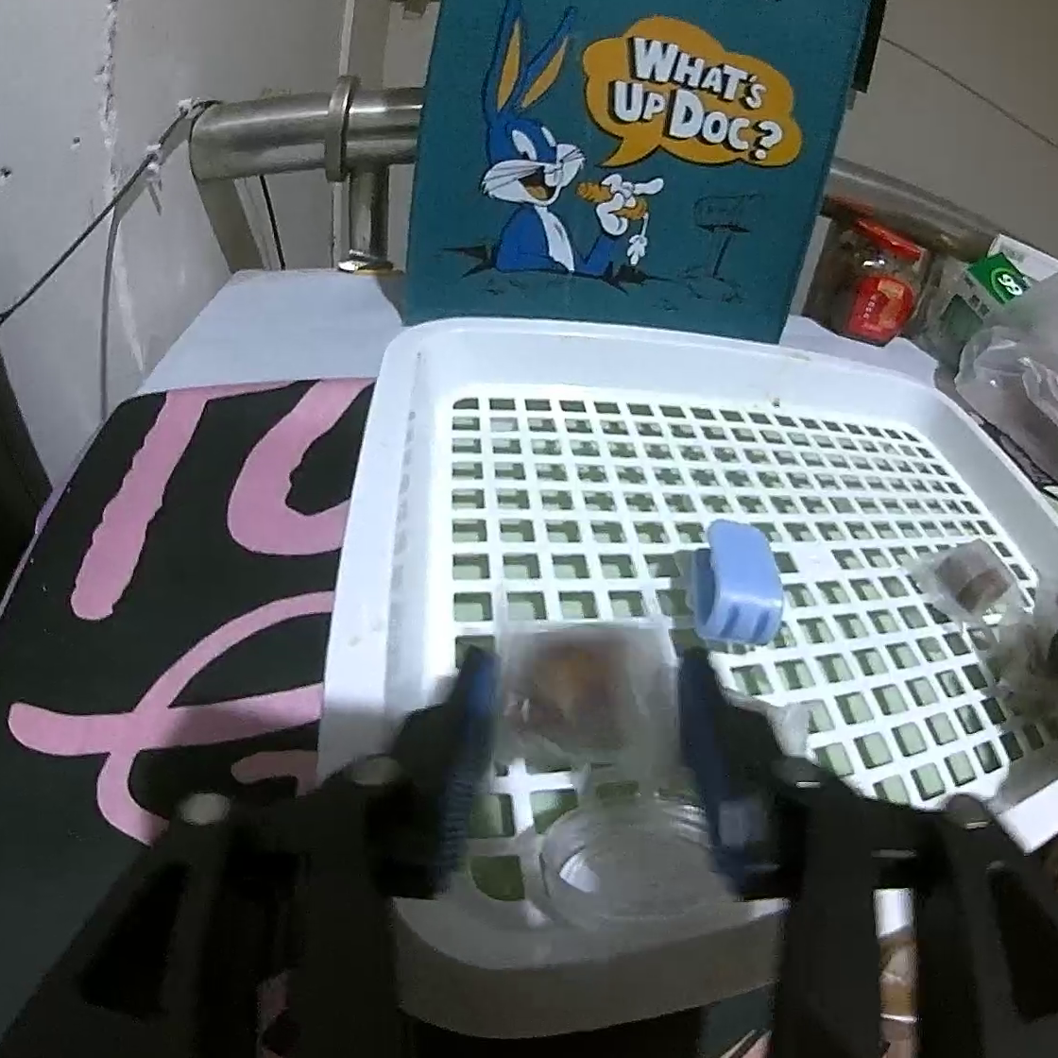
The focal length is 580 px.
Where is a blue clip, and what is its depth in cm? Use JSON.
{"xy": [737, 588], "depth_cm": 15.4}
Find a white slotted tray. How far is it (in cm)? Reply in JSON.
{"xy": [543, 468], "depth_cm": 21.8}
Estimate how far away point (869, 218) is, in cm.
43.2
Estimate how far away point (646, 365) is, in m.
0.27
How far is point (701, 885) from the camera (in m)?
0.11
